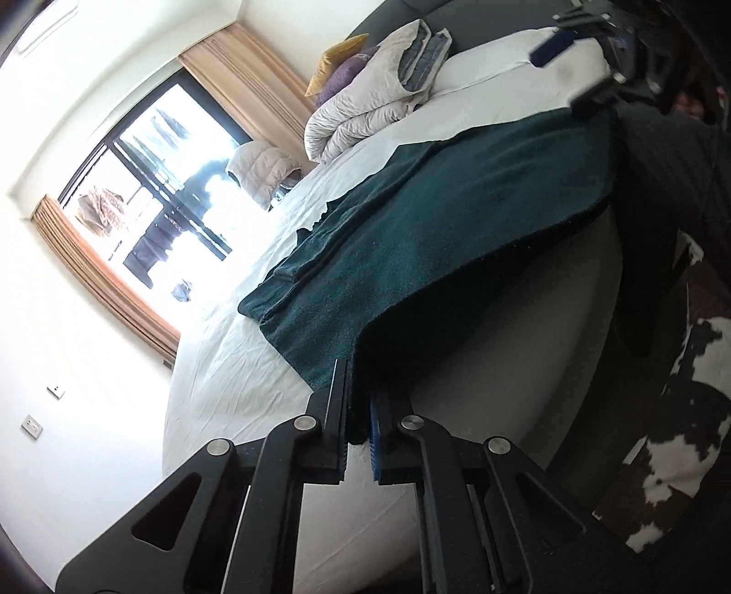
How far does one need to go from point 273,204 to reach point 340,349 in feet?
7.537

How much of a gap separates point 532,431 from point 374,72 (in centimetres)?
135.0

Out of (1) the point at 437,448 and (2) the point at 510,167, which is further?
(2) the point at 510,167

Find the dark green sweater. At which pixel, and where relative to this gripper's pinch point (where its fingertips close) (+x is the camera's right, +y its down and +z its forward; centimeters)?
[439, 220], offset (8.2, -11.2, 14.2)

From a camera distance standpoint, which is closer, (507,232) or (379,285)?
(507,232)

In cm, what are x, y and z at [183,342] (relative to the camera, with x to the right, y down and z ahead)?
(-56.0, 14.9, 76.5)

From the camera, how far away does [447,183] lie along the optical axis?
321mm

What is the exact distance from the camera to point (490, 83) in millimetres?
652

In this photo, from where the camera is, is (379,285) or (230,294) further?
(230,294)

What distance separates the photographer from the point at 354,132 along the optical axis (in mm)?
1284

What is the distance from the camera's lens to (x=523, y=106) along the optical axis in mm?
370

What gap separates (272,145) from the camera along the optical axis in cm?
224.7

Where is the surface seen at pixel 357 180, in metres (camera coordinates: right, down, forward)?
(-0.005, -0.301, 0.694)

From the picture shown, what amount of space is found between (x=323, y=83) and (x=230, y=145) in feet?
5.450

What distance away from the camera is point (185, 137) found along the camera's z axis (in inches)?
91.77

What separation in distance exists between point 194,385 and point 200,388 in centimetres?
4.4

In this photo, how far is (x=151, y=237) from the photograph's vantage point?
2.936 m

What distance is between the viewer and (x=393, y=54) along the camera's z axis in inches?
36.73
